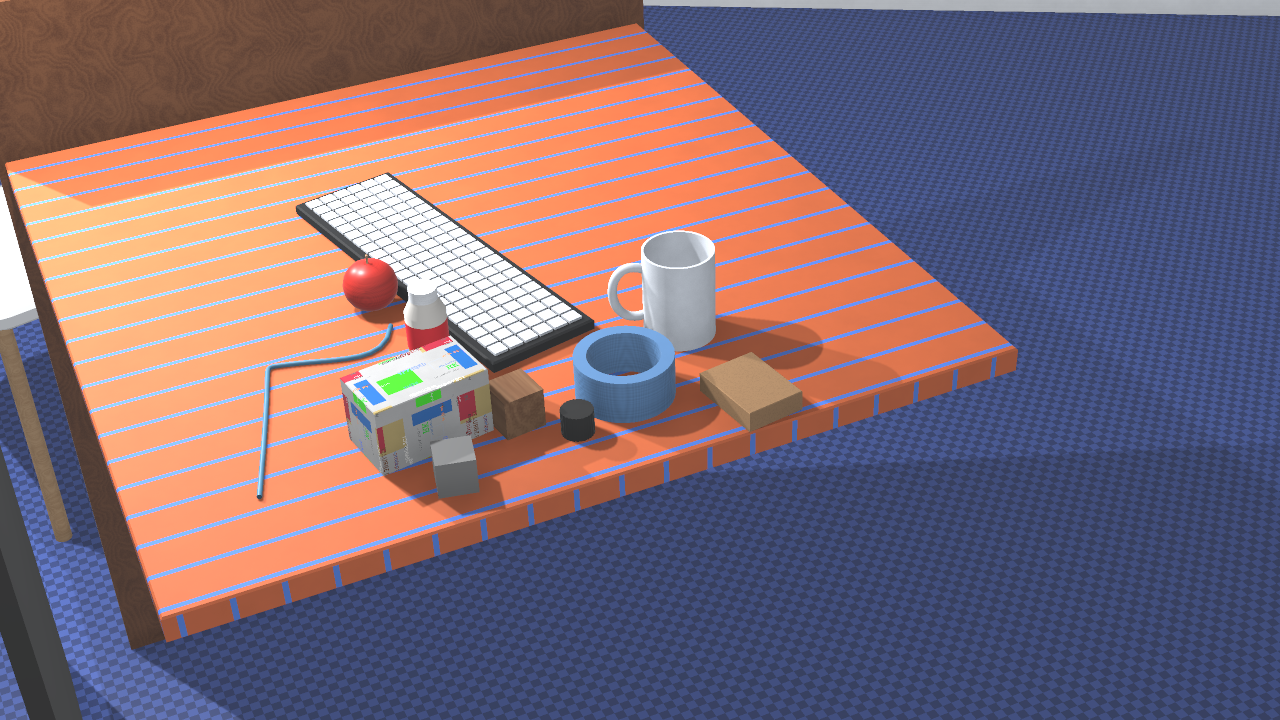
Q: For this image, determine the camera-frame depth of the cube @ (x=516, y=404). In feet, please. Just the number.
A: 5.5
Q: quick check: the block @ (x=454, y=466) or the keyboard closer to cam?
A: block
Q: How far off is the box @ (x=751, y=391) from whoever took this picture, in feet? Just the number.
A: 5.6
